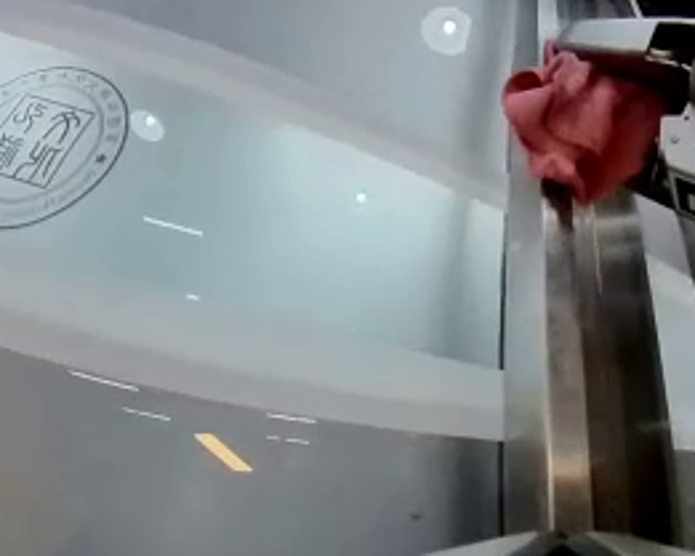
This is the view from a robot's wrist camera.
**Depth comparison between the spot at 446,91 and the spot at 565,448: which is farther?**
the spot at 446,91

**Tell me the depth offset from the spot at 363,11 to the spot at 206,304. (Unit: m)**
-0.161 m

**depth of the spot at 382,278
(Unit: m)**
0.274 m

